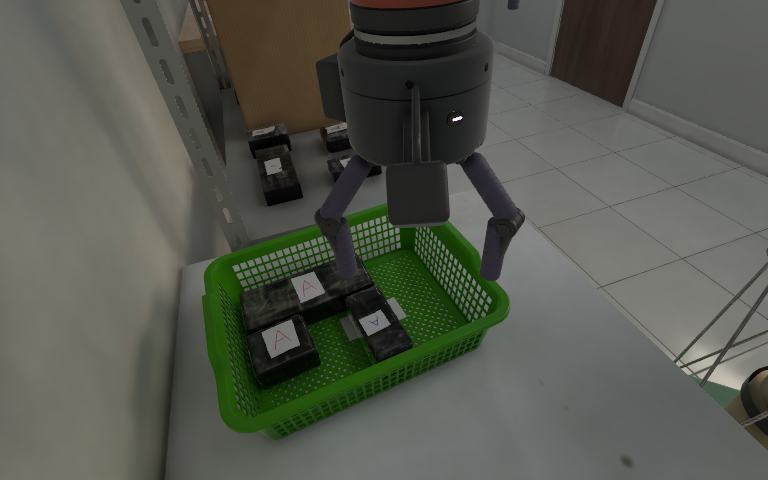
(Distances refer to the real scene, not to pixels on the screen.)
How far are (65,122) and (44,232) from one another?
162 millimetres

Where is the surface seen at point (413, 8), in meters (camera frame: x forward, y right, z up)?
(0.169, 0.013, 0.100)

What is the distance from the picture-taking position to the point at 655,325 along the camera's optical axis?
1384 millimetres

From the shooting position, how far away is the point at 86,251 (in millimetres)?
404

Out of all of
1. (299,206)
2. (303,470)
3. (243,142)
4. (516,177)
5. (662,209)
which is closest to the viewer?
(303,470)

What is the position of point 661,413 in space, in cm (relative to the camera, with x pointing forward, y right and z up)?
(43.4, 30.8, -19.3)

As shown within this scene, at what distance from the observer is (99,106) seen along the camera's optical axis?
0.538 meters

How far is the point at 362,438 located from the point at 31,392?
0.300 meters

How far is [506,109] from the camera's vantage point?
2.856 metres

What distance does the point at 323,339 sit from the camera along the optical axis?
543mm

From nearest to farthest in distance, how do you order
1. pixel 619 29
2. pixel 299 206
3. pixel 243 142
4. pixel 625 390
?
1. pixel 625 390
2. pixel 299 206
3. pixel 243 142
4. pixel 619 29

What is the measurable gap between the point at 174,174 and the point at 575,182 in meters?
1.947

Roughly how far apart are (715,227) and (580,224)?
56.5 centimetres

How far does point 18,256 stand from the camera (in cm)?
30.6

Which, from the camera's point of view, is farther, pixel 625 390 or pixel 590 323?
pixel 590 323

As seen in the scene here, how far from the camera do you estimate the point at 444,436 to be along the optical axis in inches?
17.04

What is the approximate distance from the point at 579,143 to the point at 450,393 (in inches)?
93.00

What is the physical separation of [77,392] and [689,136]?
2953 mm

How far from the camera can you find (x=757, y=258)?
5.196 feet

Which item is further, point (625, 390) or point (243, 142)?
point (243, 142)

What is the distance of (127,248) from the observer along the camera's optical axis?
0.500m

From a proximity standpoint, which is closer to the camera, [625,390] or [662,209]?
[625,390]

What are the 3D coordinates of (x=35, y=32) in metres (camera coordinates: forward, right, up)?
(0.426, -0.380, 0.226)
